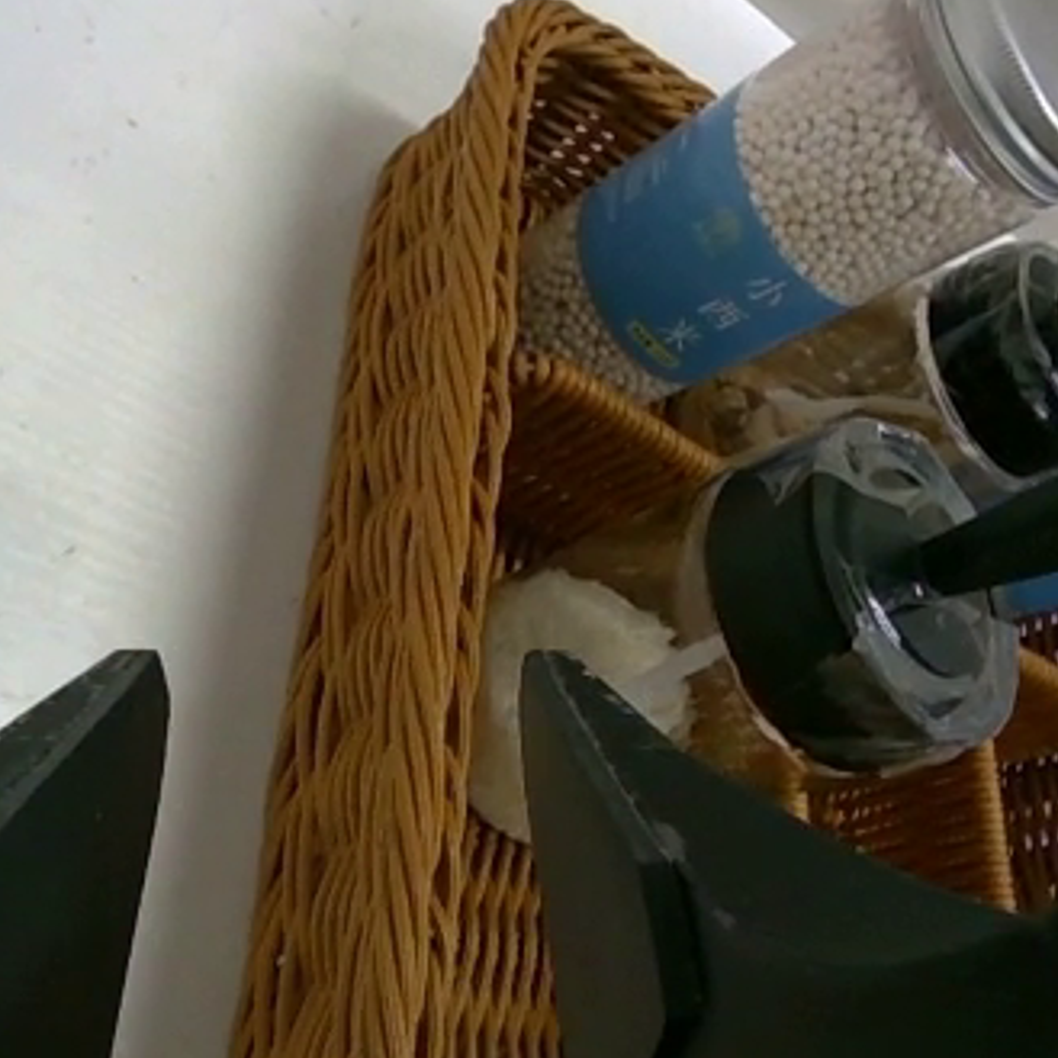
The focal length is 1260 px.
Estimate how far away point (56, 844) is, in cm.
10.7
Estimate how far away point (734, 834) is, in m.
0.087
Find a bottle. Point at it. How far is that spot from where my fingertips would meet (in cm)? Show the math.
Where the fingertips would meet: pixel (338, 678), depth ≈ 14.9 cm
Bottle: pixel (905, 136), depth ≈ 24.9 cm
Forward = object depth - fingertip depth = 24.9 - 14.9 = 10.0 cm
Right of the fingertips ≈ 11.0 cm
Down from the fingertips ≈ -9.7 cm
Total distance = √(forward² + right² + down²) = √(10.0² + 11.0² + (-9.7)²) = 17.8 cm
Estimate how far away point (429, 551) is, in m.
0.234
